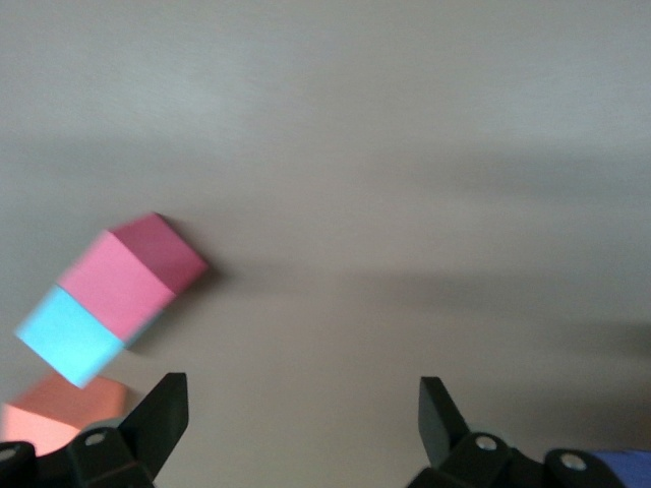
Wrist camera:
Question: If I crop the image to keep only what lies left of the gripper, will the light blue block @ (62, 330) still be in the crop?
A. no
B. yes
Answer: B

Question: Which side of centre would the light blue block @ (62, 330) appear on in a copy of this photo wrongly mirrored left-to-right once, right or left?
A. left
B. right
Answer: B

